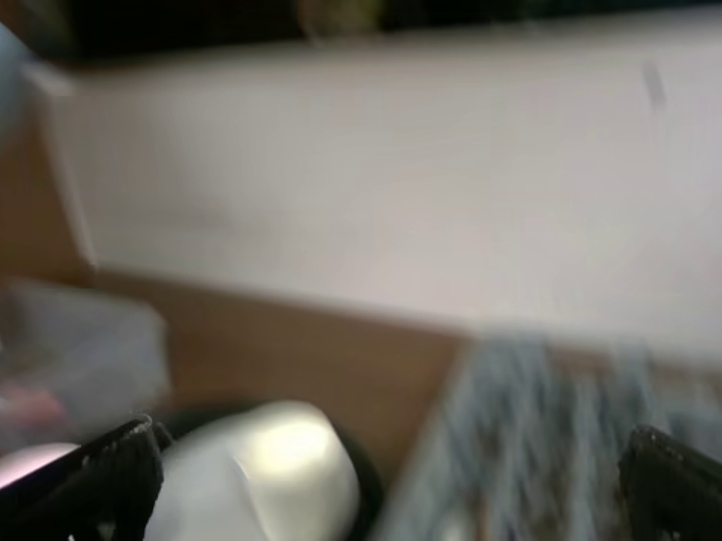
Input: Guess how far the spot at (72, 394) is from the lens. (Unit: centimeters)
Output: 51.7
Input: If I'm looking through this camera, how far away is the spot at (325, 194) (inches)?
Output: 23.7
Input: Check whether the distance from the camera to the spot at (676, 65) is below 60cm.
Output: Yep.
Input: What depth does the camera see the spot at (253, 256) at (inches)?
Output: 28.0
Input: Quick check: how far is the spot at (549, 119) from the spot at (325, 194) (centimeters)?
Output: 27.6
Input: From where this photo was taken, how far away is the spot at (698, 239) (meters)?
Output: 0.414
